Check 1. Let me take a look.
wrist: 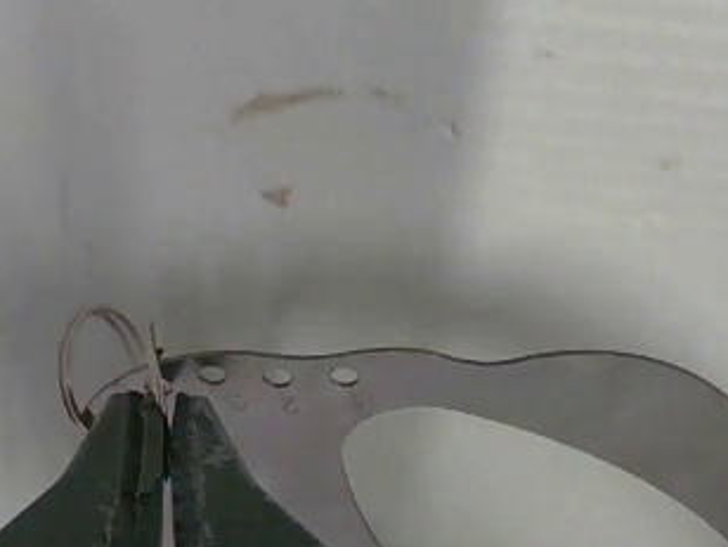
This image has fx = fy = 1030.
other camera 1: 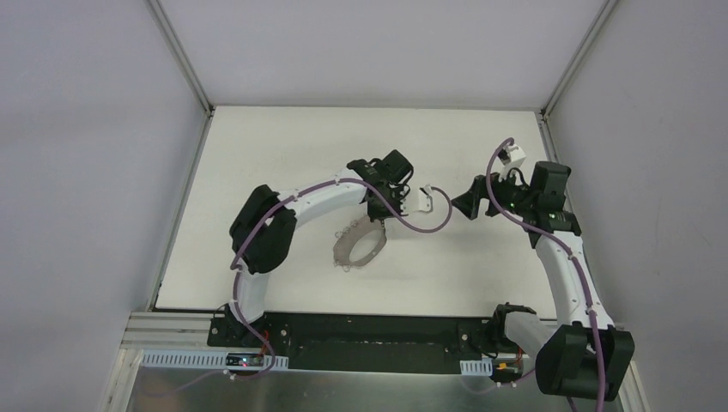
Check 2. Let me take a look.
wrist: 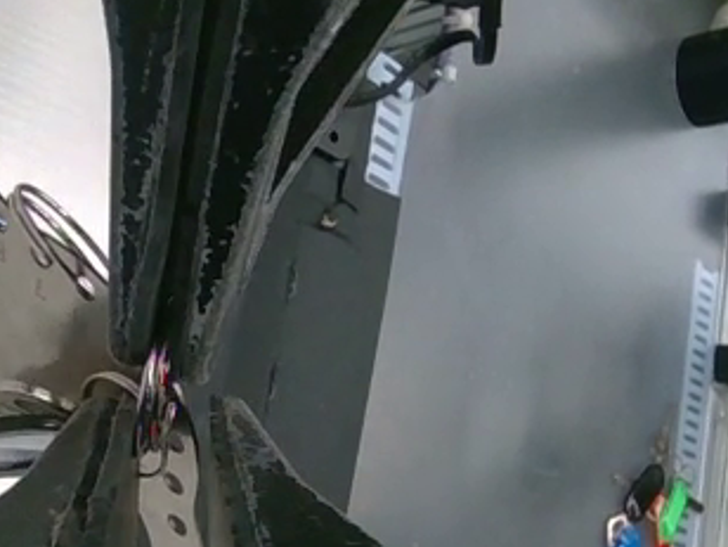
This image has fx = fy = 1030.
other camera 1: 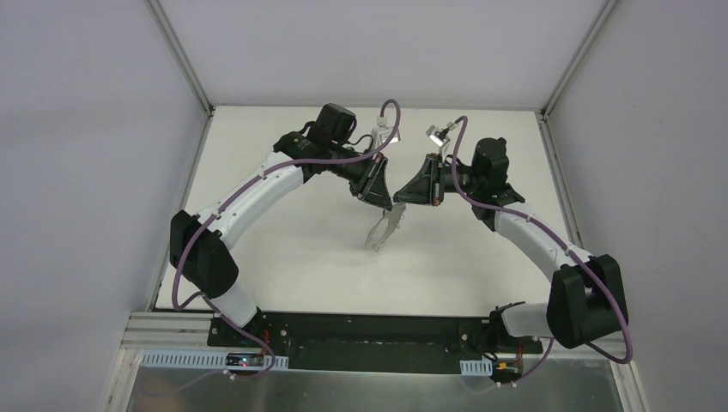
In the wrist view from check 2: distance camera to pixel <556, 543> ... 66.0 cm.
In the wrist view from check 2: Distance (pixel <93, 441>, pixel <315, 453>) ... 39.5 cm.
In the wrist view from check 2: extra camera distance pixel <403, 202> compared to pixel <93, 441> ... 45.0 cm.
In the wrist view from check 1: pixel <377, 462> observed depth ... 18.0 cm.
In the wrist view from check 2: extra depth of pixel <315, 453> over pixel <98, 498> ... 40.6 cm.
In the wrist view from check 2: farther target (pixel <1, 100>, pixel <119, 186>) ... Pixel <1, 100>.
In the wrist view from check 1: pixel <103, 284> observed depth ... 17.7 cm.
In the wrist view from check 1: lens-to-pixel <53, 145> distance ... 16.3 cm.
